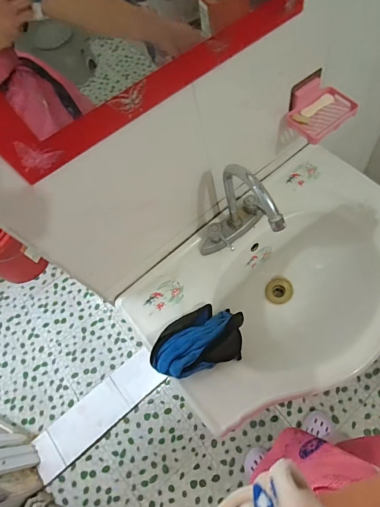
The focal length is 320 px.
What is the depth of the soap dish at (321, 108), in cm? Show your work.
Opposite edges: (295, 86), (343, 123)
Physical size ≈ 11.7 cm
Size in the image = √((343 - 295)² + (123 - 86)²) = 61 px
Distance from the camera = focal length · physical size / size in the image = 320 · 11.7 / 61 = 61.4 cm
